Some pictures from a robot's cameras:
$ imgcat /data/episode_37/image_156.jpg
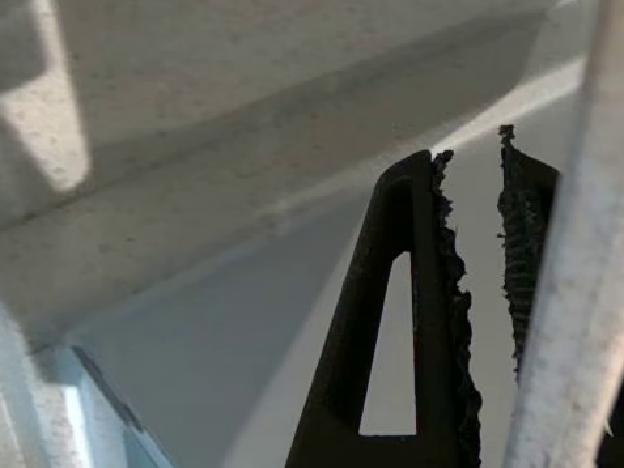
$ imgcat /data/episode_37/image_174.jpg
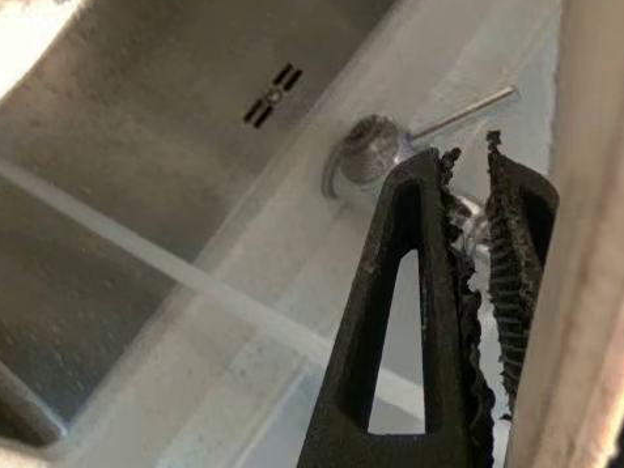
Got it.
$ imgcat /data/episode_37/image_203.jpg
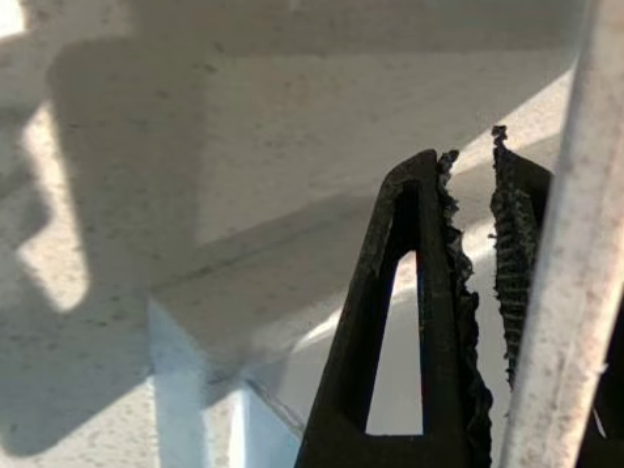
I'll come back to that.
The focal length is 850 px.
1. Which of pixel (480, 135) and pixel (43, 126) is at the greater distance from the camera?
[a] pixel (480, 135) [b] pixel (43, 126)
a
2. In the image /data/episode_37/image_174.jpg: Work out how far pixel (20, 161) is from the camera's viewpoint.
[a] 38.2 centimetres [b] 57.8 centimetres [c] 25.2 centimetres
b
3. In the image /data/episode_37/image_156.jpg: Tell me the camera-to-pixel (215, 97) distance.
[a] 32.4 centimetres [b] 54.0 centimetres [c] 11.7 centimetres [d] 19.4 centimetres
a
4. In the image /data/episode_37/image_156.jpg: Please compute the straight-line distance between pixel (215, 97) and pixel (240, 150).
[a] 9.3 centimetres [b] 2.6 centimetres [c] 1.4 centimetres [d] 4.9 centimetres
b
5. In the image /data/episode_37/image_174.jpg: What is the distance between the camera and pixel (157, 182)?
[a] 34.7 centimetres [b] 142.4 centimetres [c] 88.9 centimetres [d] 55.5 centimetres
d
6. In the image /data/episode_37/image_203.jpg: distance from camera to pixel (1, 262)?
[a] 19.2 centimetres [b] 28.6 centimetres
b
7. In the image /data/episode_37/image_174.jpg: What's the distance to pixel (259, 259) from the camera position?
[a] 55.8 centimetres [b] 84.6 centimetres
a
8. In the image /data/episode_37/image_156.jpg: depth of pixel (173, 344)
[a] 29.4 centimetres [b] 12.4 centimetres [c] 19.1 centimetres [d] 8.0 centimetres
a
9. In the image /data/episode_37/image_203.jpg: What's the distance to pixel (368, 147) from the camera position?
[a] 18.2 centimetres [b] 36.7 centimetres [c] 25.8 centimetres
b
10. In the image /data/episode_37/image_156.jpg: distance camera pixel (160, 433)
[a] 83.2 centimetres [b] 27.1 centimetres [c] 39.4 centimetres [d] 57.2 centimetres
b
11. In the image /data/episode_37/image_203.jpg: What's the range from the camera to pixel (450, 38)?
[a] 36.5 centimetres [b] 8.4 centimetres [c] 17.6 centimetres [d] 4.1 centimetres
a
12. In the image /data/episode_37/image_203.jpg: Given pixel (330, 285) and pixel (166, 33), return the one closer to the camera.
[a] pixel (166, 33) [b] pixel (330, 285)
a
